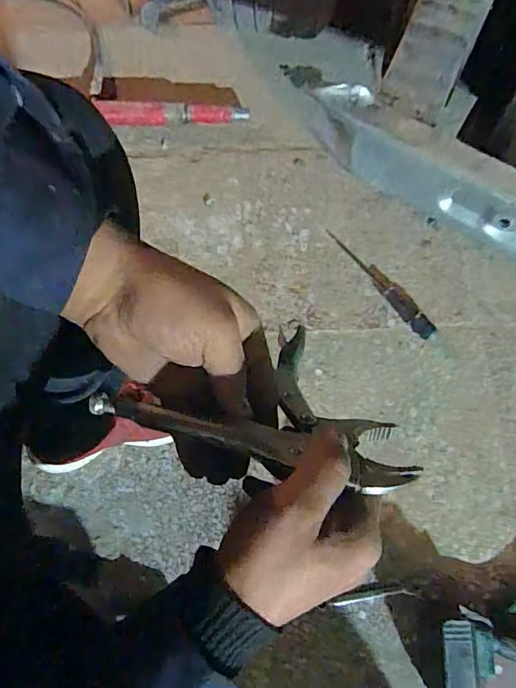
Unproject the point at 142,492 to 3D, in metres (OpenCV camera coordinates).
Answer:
(-0.187, 0.246, 0.735)

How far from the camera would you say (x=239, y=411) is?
0.326m

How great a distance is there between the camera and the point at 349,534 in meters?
0.258

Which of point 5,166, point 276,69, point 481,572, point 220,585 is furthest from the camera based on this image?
point 276,69

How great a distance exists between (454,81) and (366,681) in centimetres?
73.8

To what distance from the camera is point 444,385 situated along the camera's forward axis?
850 mm

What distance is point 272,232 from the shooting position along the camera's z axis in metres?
0.964

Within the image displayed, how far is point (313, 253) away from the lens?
94.5 cm

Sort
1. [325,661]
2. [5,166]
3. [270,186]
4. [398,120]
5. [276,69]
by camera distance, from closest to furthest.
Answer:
[5,166]
[398,120]
[325,661]
[270,186]
[276,69]

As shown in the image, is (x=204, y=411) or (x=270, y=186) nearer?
(x=204, y=411)

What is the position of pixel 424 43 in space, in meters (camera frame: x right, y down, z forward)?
(0.145, -0.253, 0.518)

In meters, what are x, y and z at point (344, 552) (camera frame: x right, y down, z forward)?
(0.047, 0.117, 0.252)

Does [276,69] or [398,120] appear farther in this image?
[276,69]

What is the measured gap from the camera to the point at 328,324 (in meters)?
0.888

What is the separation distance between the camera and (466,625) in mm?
613

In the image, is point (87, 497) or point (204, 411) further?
point (87, 497)

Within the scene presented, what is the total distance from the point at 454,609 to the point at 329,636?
195 mm

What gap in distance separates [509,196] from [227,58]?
838mm

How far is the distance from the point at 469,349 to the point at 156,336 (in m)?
0.730

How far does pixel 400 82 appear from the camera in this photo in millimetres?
516

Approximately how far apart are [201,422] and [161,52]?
1042 mm

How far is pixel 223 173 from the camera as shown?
3.297 feet

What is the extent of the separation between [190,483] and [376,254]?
1.737 ft
